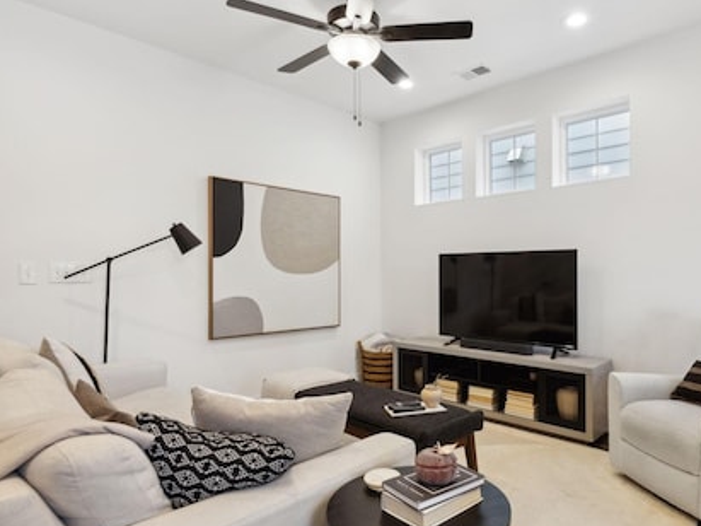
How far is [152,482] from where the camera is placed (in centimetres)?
126

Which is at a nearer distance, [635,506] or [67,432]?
[67,432]

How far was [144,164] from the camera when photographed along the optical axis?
363 centimetres

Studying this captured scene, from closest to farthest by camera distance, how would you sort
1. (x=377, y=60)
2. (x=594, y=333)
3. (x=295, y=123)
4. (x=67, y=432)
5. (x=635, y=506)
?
(x=67, y=432) → (x=635, y=506) → (x=377, y=60) → (x=594, y=333) → (x=295, y=123)

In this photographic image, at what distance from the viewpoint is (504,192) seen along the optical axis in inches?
161

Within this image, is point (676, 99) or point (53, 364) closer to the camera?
point (53, 364)

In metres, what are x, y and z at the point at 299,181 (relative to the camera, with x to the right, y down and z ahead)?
(-0.42, -0.72, 4.46)

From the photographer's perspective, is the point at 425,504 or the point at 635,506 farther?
the point at 635,506

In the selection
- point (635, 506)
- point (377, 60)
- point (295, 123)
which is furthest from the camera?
point (295, 123)

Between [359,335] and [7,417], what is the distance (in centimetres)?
360

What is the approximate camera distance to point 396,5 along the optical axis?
290cm

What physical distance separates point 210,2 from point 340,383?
244 cm

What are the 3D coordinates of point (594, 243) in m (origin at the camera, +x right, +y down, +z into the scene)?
(1.86, -0.15, 3.39)

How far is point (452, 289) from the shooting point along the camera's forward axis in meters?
4.17

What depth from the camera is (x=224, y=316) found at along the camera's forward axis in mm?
3935

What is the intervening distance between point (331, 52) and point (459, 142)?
2.16 m

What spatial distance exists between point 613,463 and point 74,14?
4237mm

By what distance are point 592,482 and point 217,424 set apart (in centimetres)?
215

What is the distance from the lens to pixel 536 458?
287cm

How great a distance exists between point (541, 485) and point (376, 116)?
12.3 ft

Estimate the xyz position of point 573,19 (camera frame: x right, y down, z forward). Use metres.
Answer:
(1.43, -1.54, 2.91)

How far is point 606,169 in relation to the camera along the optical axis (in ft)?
11.3

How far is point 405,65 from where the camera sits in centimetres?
372
